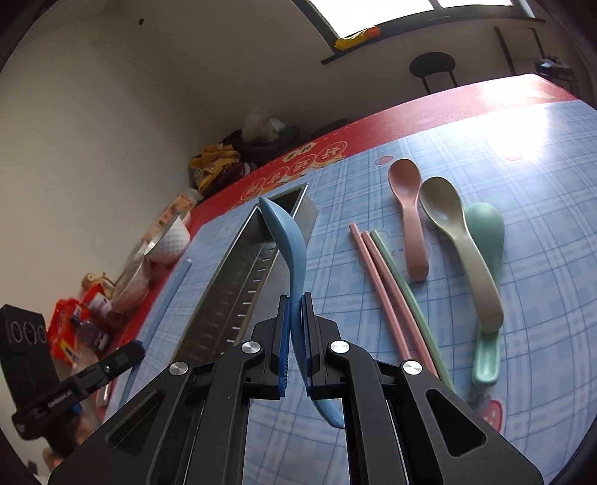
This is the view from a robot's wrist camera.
camera to the steel tray at (239, 284) distance pls
Options: 0.277 m | 1.285 m | 0.596 m

0.277 m

Which one is less deep in the scene, point (331, 332) or point (240, 397)?
Options: point (240, 397) | point (331, 332)

point (240, 397)

What is the depth value of point (342, 60)?
Options: 0.852 m | 1.653 m

0.852 m

What is the depth value of point (218, 155)?
Options: 1.027 m | 1.558 m

1.027 m

Depth to point (355, 351), please.
Options: 0.007 m | 0.016 m | 0.075 m | 0.035 m

0.075 m

is point (391, 246) closer than 0.11 m to the camera
Options: Yes | No

No

